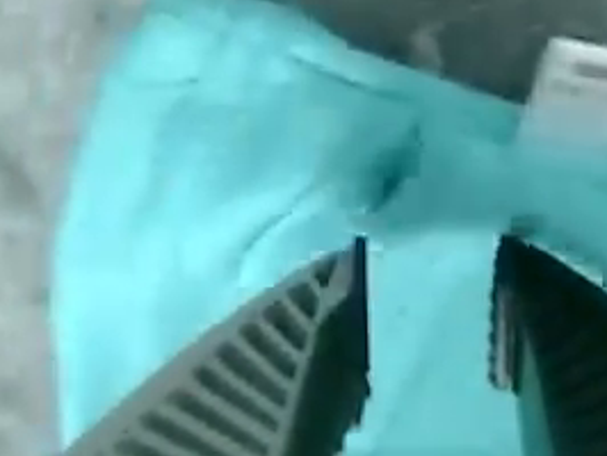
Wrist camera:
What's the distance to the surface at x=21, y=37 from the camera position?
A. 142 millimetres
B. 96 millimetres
A
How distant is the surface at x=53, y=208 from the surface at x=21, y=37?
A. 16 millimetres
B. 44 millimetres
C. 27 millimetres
C
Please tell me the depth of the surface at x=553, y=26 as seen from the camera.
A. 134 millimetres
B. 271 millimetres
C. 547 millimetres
A
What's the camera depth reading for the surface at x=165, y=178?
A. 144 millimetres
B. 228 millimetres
A
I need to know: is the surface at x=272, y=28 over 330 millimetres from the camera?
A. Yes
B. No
B
